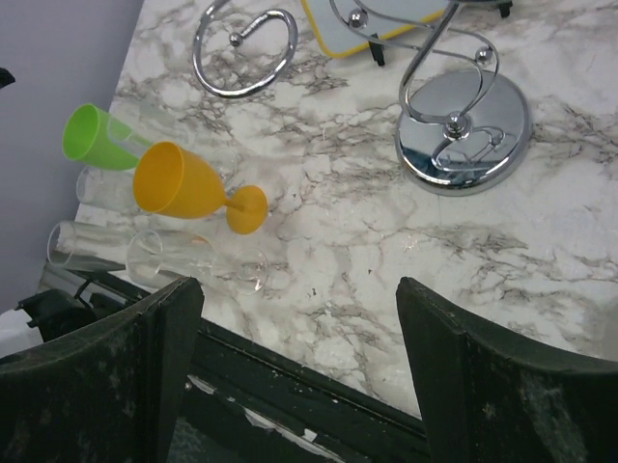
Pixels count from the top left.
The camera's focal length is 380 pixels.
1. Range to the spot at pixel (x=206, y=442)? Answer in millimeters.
about 526 millimeters
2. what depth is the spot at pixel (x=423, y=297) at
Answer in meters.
about 0.113 meters
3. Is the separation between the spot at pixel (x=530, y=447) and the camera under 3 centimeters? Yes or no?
no
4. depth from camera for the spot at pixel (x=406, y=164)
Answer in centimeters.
about 44.2 centimeters
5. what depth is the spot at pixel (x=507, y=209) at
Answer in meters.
about 0.400 meters
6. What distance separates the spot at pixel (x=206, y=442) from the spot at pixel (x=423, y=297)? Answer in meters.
about 0.527 meters
